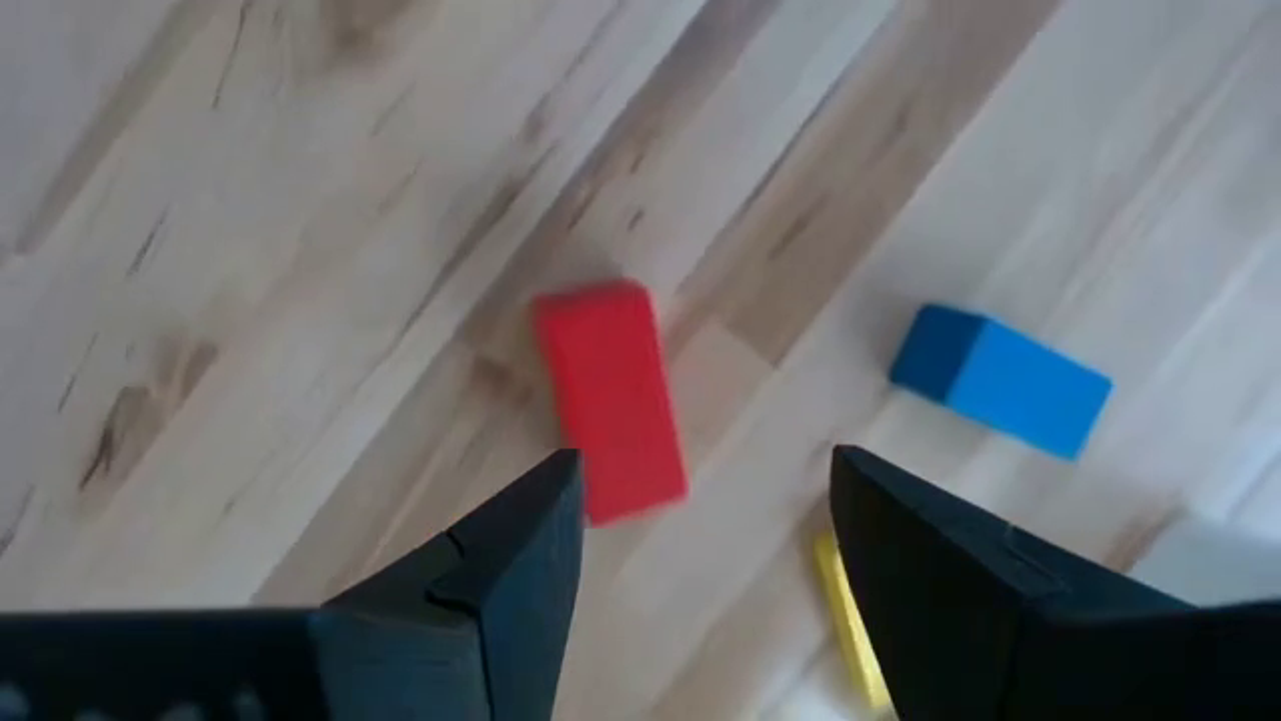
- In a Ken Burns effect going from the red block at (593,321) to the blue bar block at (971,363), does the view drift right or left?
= right
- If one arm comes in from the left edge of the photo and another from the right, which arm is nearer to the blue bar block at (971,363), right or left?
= right
